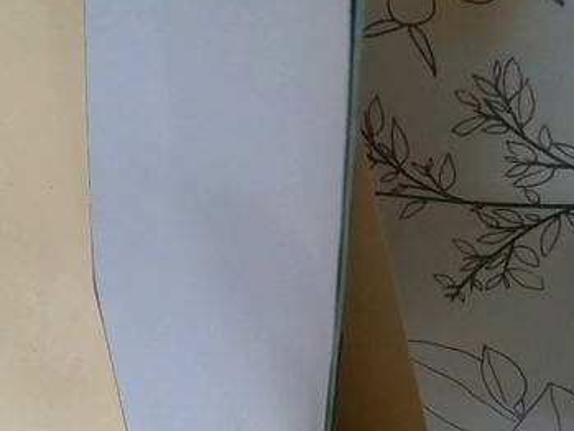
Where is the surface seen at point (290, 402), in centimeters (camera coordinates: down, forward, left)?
(2.9, 9.9, -0.1)

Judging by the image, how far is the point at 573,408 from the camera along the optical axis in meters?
0.094

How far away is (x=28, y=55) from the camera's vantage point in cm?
11.0

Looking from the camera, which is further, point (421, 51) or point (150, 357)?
point (150, 357)

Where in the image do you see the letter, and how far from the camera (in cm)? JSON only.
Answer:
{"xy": [211, 180], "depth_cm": 9.6}

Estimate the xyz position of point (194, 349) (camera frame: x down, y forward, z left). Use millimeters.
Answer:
(23, 110, 16)

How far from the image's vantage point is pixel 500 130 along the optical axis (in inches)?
3.35

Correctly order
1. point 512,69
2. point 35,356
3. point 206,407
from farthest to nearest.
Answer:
point 35,356 > point 206,407 > point 512,69

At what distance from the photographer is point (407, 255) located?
9.6cm

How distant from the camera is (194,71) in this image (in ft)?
0.300

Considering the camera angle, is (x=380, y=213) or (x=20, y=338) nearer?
(x=380, y=213)

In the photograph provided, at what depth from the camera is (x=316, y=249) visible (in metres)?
0.089

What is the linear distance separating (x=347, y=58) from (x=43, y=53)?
5.5 cm

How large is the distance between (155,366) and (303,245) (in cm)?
4.4

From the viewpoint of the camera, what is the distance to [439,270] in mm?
95

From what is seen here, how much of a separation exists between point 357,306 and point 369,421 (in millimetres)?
16

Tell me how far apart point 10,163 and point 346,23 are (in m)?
0.071

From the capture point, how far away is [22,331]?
0.444 feet
